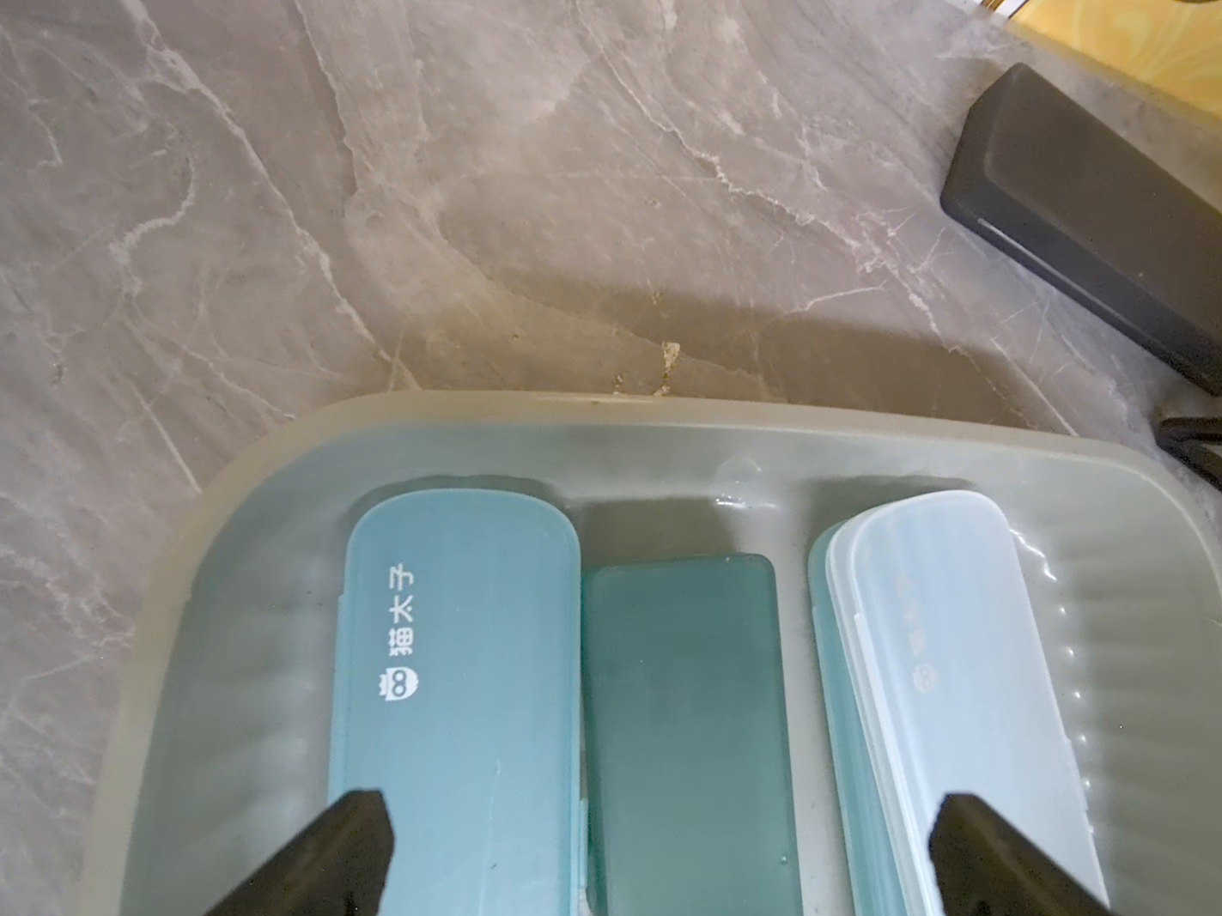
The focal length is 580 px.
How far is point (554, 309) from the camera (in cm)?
22.9
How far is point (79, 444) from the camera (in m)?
0.184
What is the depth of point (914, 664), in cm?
21.0
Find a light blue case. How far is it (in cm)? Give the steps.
Location: (453, 706)
Endpoints: (331, 759), (578, 759)
Size in the image = 578 - 331 = 247 px
True size ~ 7.4 cm
Depth = focal length * true size / size in the image = 580 * 7.4 / 247 = 17.4 cm
